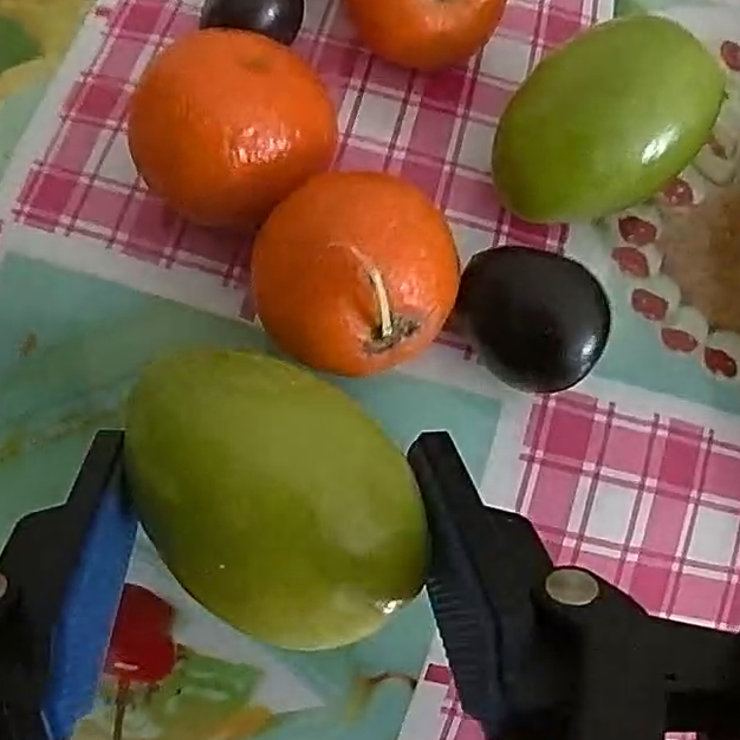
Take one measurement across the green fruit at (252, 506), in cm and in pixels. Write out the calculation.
Physical size: about 3.6 cm
Endpoints: (176, 576), (360, 408)
Apparent size = sqrt((360 - 176)^2 + (576 - 408)^2) = 249 px
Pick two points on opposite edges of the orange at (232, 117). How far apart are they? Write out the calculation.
Physical size: about 3.8 cm
Endpoints: (147, 186), (303, 61)
Apparent size = sqrt((303 - 147)^2 + (186 - 61)^2) = 200 px
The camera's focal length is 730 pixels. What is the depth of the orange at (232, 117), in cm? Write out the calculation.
Distance = focal length * physical size / apparent size = 730 * 3.8 / 200 = 13.9 cm
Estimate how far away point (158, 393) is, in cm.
10.7
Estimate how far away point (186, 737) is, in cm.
12.1
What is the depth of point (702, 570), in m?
0.122
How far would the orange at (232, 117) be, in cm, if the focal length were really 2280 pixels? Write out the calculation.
Distance = focal length * physical size / apparent size = 2280 * 3.8 / 200 = 43.3 cm
